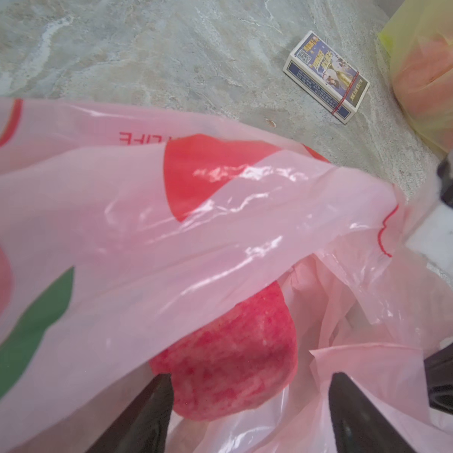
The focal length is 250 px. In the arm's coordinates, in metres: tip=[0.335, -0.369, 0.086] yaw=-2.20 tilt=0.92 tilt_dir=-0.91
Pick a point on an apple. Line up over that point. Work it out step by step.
Apple: at (234, 364)
Spot straight below the gripper: (229, 372)
Gap right in the image: about 0.002 m
Gap up in the image: about 0.004 m
Image right, in the arm's axes = (cos(yaw), sin(yaw)) = (cos(-2.20), sin(-2.20)) = (-0.589, -0.808)
Image up, in the arm's axes = (-sin(yaw), cos(yaw)) = (0.808, -0.589)
Move = gap right * image right + gap up * image up = 0.002 * (-0.589, -0.808) + 0.004 * (0.808, -0.589) = (0.002, -0.004) m
Target = tip + move = (0.335, -0.369) + (0.002, -0.004) = (0.337, -0.373) m
Distance to move = sqrt(0.002^2 + (-0.004)^2) = 0.004 m
Already lined up (within 0.02 m)? 0.004 < 0.02, so yes
